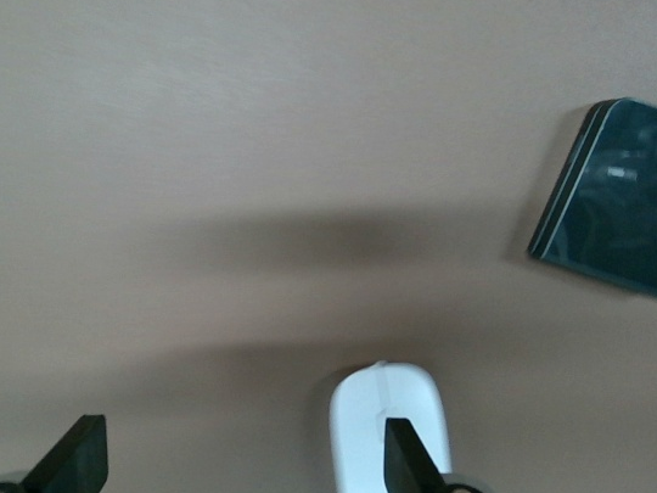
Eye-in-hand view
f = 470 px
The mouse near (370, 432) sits 11 cm from the gripper's fingertips.
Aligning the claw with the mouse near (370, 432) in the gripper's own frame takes 6 cm to the right and 4 cm down.
